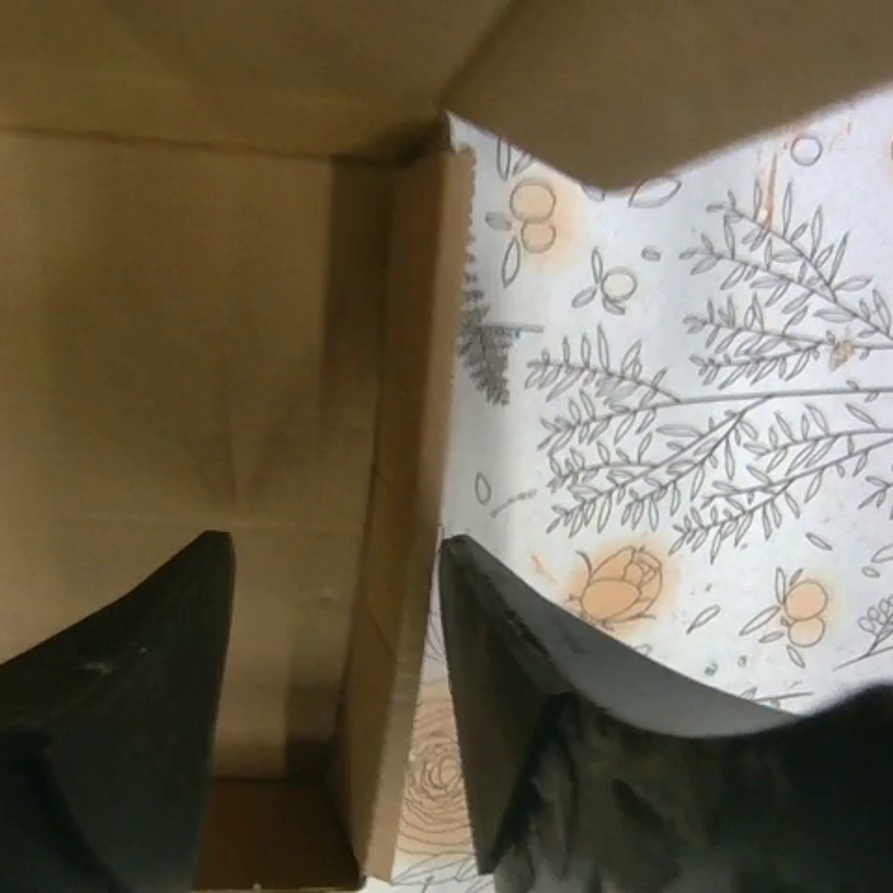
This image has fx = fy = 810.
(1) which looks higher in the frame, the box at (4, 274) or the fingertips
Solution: the box at (4, 274)
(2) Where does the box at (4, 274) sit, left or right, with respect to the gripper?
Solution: left
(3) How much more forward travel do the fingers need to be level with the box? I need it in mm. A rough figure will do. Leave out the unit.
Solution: 38
